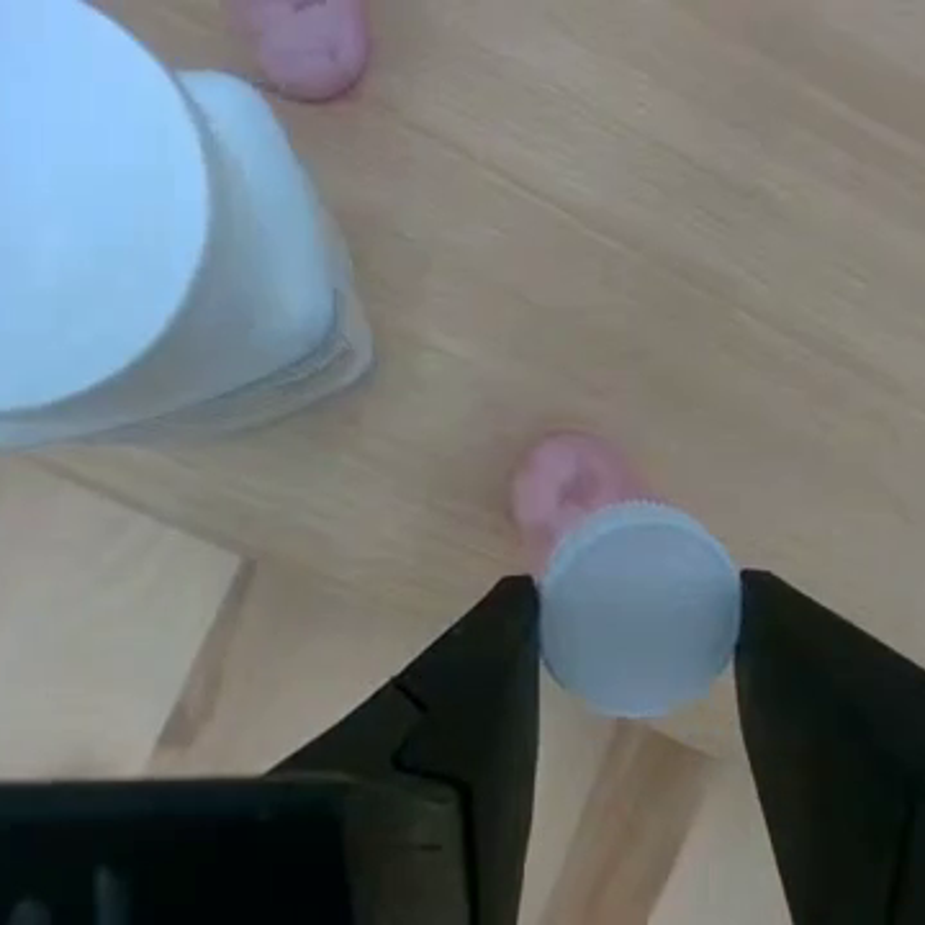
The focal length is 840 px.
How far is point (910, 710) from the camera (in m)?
0.068
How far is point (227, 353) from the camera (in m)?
0.092
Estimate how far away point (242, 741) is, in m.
0.199
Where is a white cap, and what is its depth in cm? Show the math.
Location: (638, 587)
Edge pixels: (639, 502), (639, 715)
Size in pixels = 715 − 502 = 213 px
Real size ≈ 2.7 cm
Distance = focal length × real size / size in pixels = 840 × 2.7 / 213 = 10.6 cm
